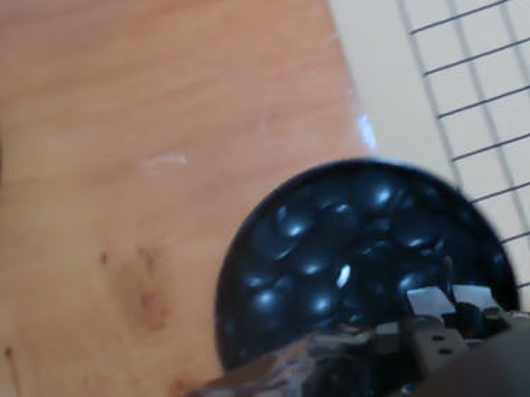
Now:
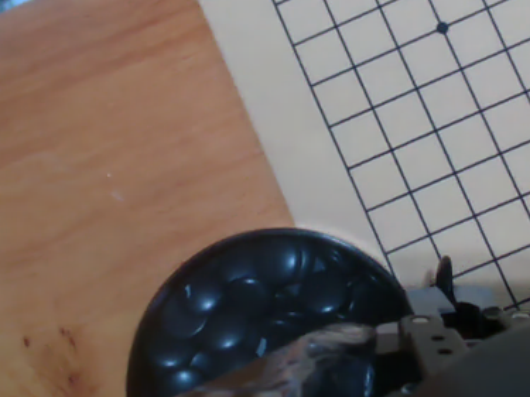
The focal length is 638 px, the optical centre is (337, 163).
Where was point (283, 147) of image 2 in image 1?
[376, 90]
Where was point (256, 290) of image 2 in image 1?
[346, 219]
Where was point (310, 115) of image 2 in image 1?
[405, 61]
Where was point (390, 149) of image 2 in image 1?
[482, 101]
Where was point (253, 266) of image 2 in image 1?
[347, 195]
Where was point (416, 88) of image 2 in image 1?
[513, 43]
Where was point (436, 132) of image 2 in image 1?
[529, 88]
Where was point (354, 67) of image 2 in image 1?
[454, 17]
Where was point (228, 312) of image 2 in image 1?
[316, 240]
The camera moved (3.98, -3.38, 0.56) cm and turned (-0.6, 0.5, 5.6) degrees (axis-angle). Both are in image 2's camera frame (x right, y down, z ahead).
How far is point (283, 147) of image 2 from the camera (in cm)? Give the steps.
In image 1: (376, 90)
Lens distortion: small
With the camera's turn undone = (376, 90) rotated by (0.6, -0.5, -5.6) degrees = (363, 80)
Parallax in x = 363 - 283 = 80 px
Pixels from centre = 363 - 337 = 26 px
Depth = (focal length * move right - pixels from centre * move ahead) / parallax = (638 * 3.98 - 26 * 0.56) / 80 = (2539.24 - 14.56) / 80 = 2524.68 / 80 = 31.6 cm
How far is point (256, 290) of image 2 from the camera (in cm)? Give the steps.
In image 1: (346, 219)
Lens distortion: small
With the camera's turn undone = (346, 219) rotated by (0.6, -0.5, -5.6) degrees = (346, 211)
Parallax in x = 346 - 256 = 90 px
Pixels from centre = 346 - 337 = 9 px
Depth = (focal length * move right - pixels from centre * move ahead) / parallax = (638 * 3.98 - 9 * 0.56) / 90 = (2539.24 - 5.04) / 90 = 2534.2 / 90 = 28.2 cm
